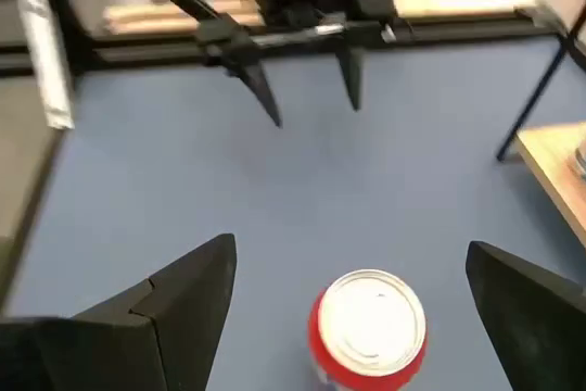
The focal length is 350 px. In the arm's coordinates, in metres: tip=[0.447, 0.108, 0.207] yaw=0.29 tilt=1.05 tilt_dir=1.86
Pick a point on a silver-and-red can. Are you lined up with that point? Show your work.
Silver-and-red can: pixel (367, 320)
Going straight down, the gripper lands at: (344, 347)
Offset right in the image ≈ 0.012 m
Offset up in the image ≈ 0.013 m
Image right, in the arm's axes = (cos(yaw), sin(yaw)) = (cos(0.29), sin(0.29)) = (0.958, 0.286)
Image up, in the arm's axes = (-sin(yaw), cos(yaw)) = (-0.286, 0.958)
Move = offset right × image right + offset up × image up = 0.012 × (0.958, 0.286) + 0.013 × (-0.286, 0.958) = (0.008, 0.016) m
Target = tip + move = (0.447, 0.108) + (0.008, 0.016) = (0.455, 0.124) m
Distance to move = √(0.008² + 0.016²) = 0.018 m
Lined up (within 0.02 m)? 0.018 < 0.02, so yes
